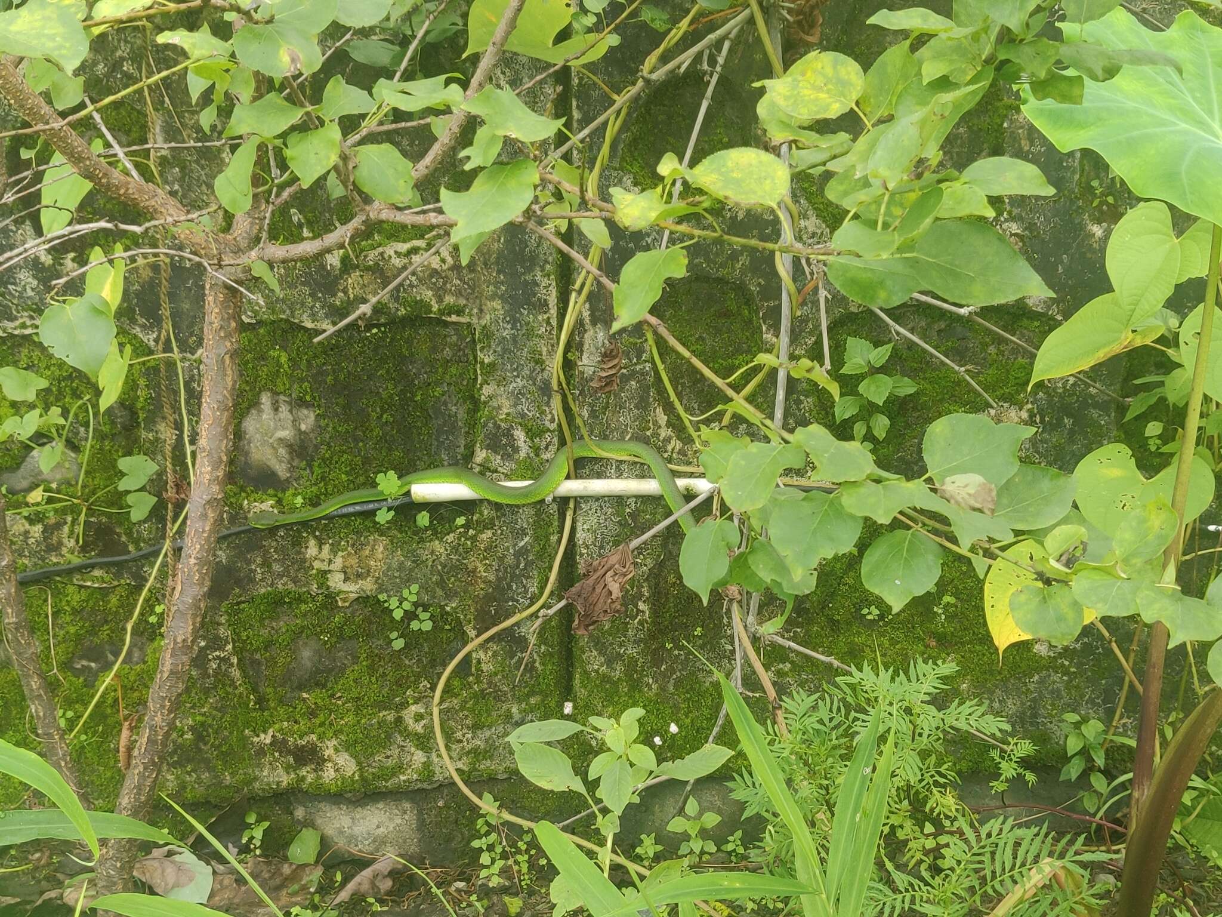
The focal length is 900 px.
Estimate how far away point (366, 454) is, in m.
1.36
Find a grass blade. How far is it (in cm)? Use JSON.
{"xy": [852, 807], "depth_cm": 89.4}
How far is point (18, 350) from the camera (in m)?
1.29
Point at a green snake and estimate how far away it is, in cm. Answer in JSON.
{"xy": [495, 487], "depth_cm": 133.6}
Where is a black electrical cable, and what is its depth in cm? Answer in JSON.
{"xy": [179, 542], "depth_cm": 133.9}
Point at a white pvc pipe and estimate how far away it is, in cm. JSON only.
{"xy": [568, 488], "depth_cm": 133.7}
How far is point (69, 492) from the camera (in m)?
1.33
